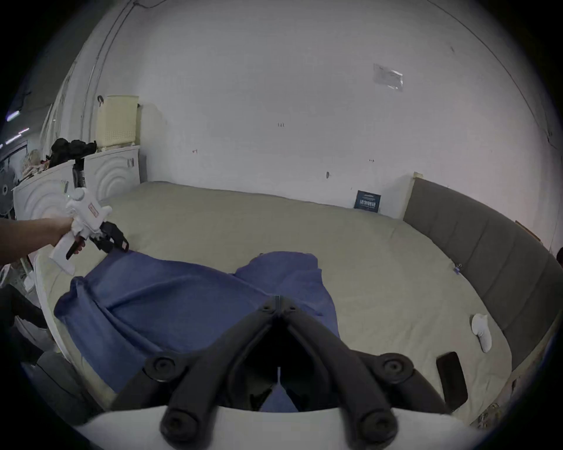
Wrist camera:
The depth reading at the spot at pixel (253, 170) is 42.9 inches.
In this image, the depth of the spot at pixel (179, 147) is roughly 43.0 inches.
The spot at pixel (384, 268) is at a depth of 17.7 inches.
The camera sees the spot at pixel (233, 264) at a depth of 16.4 inches.
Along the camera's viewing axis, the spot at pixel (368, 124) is 33.4 inches out.
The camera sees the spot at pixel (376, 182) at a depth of 38.8 inches.
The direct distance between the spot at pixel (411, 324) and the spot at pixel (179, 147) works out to 64.7 inches.
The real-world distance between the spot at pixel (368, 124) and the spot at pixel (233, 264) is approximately 43.1 inches.
